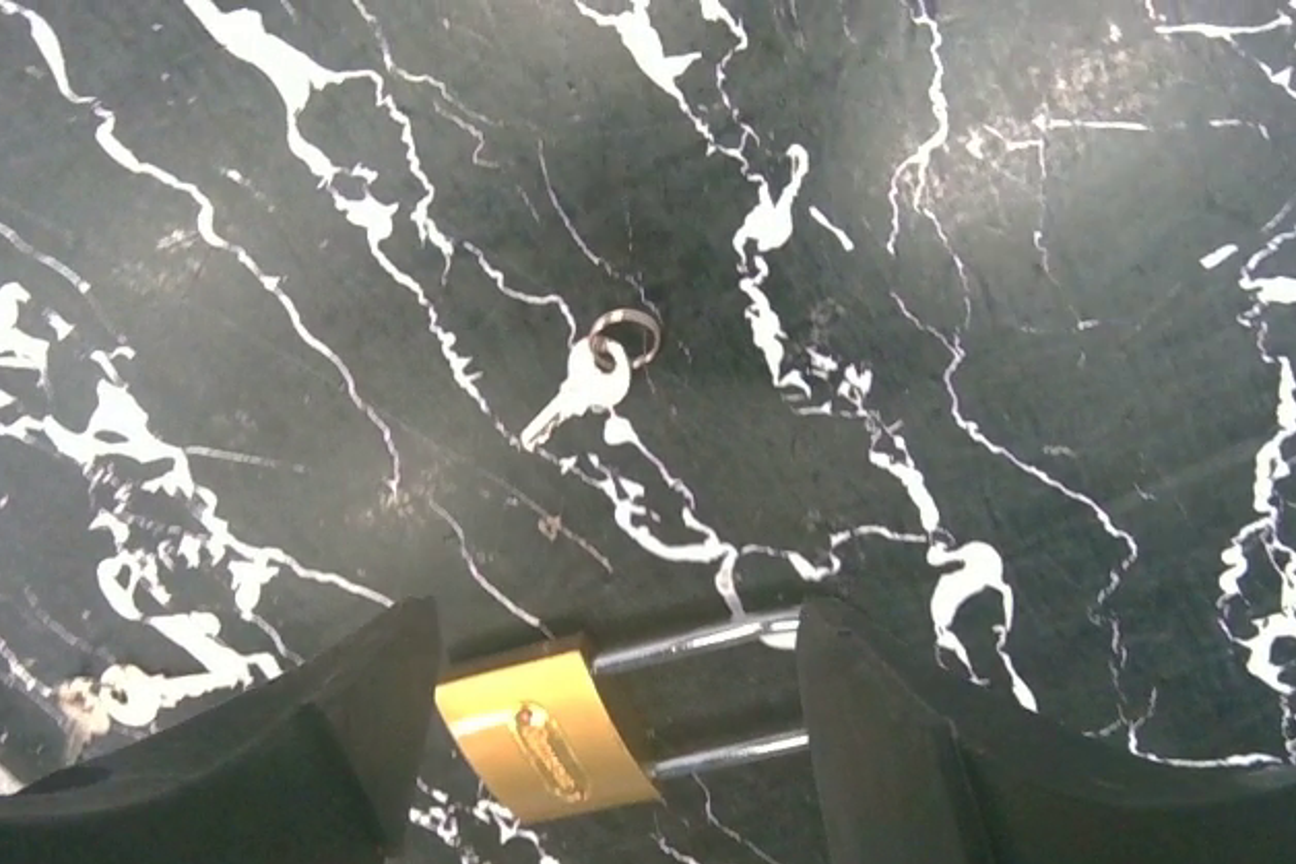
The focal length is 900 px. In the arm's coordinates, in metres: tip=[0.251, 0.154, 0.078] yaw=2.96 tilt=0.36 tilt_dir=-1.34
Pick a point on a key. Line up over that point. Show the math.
Key: at (593, 386)
Going straight down, the gripper lands at: (633, 432)
Gap right in the image ≈ -0.008 m
Gap up in the image ≈ 0.012 m
Image right, in the arm's axes = (cos(yaw), sin(yaw)) = (cos(2.96), sin(2.96)) = (-0.984, 0.181)
Image up, in the arm's axes = (-sin(yaw), cos(yaw)) = (-0.181, -0.984)
Move = gap right × image right + gap up × image up = -0.008 × (-0.984, 0.181) + 0.012 × (-0.181, -0.984) = (0.006, -0.013) m
Goal = tip + move = (0.251, 0.154) + (0.006, -0.013) = (0.257, 0.141) m
Length of the move = √(0.006² + (-0.013)²) = 0.014 m
Lined up before the move (within 0.02 m)? 0.014 < 0.02, so yes
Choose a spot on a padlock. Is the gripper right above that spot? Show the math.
Padlock: at (539, 733)
Going straight down, the gripper lands at: (633, 432)
Gap right in the image ≈ -0.022 m
Gap up in the image ≈ -0.082 m
Image right, in the arm's axes = (cos(yaw), sin(yaw)) = (cos(2.96), sin(2.96)) = (-0.984, 0.181)
Image up, in the arm's axes = (-sin(yaw), cos(yaw)) = (-0.181, -0.984)
Move = gap right × image right + gap up × image up = -0.022 × (-0.984, 0.181) + (-0.082) × (-0.181, -0.984) = (0.036, 0.077) m
Goal = tip + move = (0.251, 0.154) + (0.036, 0.077) = (0.287, 0.231) m
Length of the move = √(0.036² + 0.077²) = 0.085 m
Lined up (within 0.02 m)? 0.085 ≥ 0.02, so no
